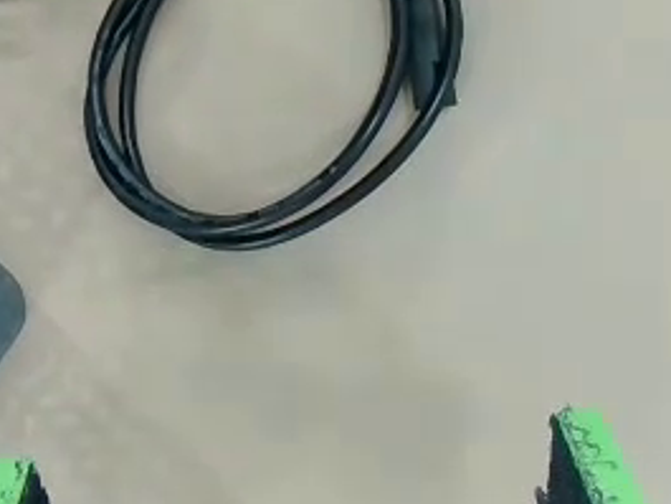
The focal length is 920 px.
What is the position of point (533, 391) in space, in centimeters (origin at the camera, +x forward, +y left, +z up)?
(38.2, -8.4, -6.0)

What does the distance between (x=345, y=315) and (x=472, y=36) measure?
5.03 inches

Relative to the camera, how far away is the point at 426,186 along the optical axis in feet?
1.24

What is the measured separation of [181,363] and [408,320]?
0.10m

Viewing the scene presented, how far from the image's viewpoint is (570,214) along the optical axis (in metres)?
0.38

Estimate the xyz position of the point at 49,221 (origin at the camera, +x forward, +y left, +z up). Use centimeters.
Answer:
(38.6, 12.5, 1.2)

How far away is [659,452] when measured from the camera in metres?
0.38

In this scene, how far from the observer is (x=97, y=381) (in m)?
0.39

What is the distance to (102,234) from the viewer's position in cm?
38.6

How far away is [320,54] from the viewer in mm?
376

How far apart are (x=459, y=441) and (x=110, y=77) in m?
0.22

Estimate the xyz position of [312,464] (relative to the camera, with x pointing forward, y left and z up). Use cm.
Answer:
(38.8, 0.9, -9.2)

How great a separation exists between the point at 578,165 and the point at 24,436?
0.27 m

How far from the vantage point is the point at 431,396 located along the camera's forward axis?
0.38 meters

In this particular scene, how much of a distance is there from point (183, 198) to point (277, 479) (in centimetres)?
12.8

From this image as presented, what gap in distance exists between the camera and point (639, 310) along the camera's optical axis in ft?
1.24

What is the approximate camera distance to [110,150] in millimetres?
365
